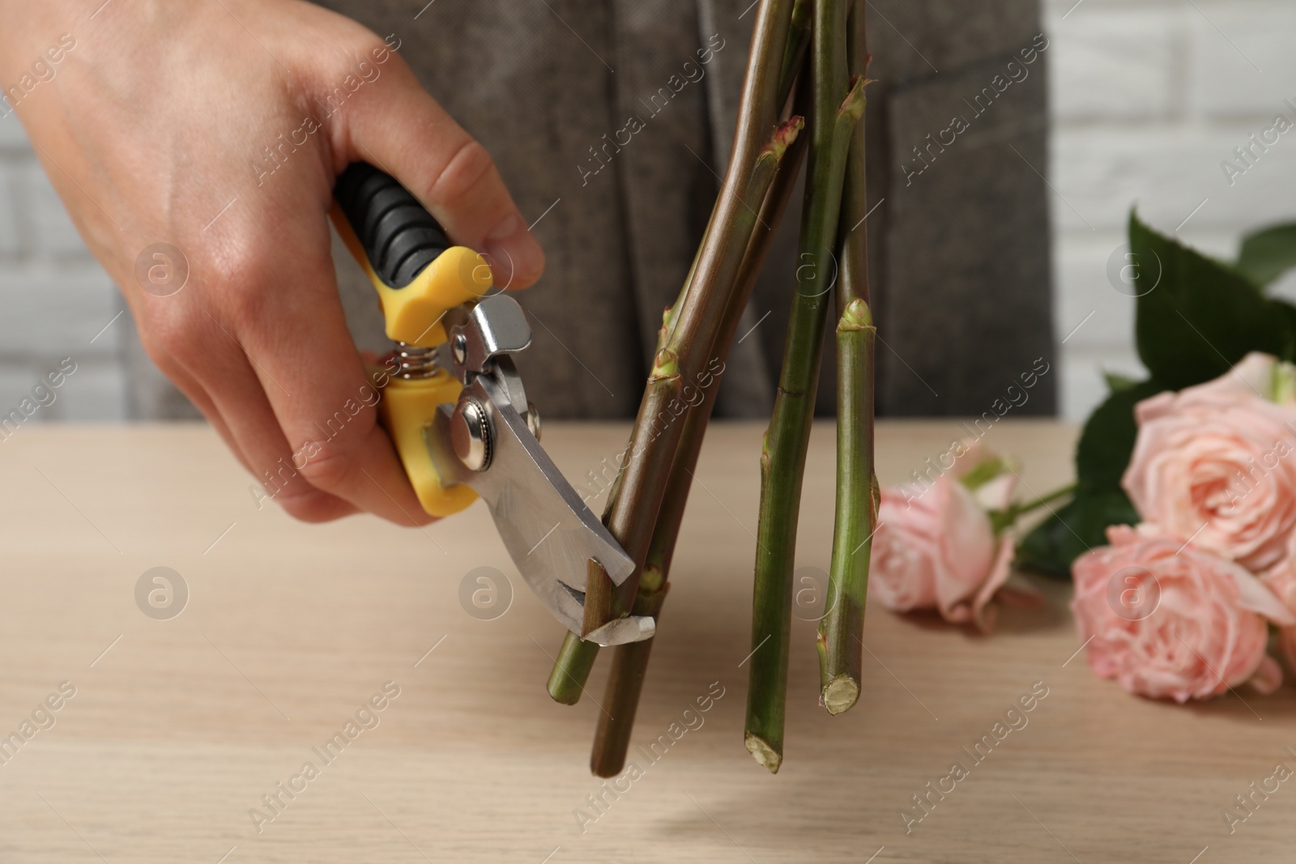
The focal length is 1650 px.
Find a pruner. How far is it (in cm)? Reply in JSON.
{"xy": [471, 399], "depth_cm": 51.8}
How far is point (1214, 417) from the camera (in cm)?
58.5
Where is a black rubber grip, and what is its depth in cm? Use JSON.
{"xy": [389, 223], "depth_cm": 53.4}
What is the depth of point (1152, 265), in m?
0.613
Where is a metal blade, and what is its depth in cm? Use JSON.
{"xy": [538, 514], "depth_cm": 49.8}
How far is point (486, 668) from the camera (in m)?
0.601
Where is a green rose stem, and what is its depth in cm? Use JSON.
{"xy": [678, 496], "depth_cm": 51.0}
